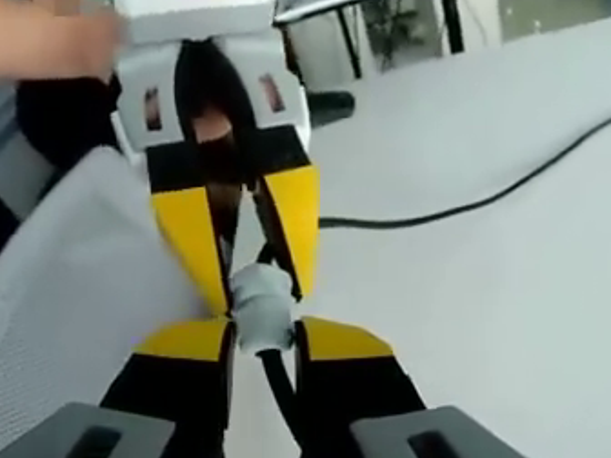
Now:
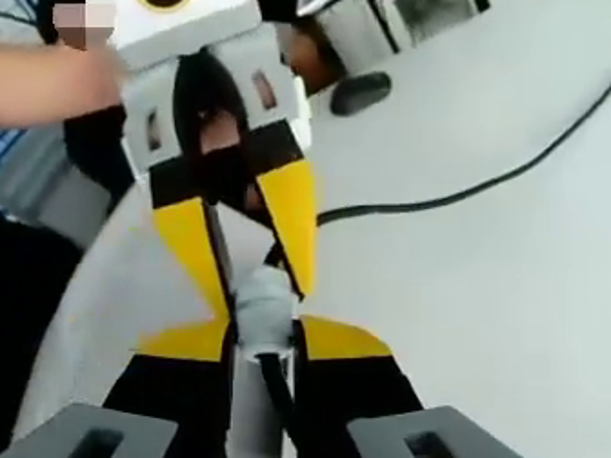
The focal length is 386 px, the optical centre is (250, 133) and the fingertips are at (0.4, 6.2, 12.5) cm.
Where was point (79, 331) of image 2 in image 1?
[9, 301]
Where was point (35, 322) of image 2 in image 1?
out of view
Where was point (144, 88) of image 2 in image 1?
[143, 65]
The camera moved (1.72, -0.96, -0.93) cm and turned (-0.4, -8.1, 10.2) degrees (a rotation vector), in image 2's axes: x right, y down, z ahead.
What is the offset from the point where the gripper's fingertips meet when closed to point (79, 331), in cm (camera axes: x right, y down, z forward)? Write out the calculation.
Match in image 1: (9, 301)
Lens distortion: too large to triangulate
Depth ≈ 26.8 cm
Right of the camera ≈ -14.3 cm
Down from the camera ≈ 16.6 cm
From the fingertips = (right, down, depth) − fingertips = (-14.3, 16.6, 26.8) − (0.4, 6.2, 12.5) = (-14.7, 10.4, 14.3) cm
Between the fingers? no
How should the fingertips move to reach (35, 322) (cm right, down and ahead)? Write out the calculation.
Match in image 1: out of view, so can't triangulate
Depth ≈ 26.5 cm
Right of the camera ≈ -18.5 cm
Down from the camera ≈ 16.3 cm
From the fingertips = (right, down, depth) − fingertips = (-18.5, 16.3, 26.5) − (0.4, 6.2, 12.5) = (-18.9, 10.1, 14.0) cm
Between the fingers? no
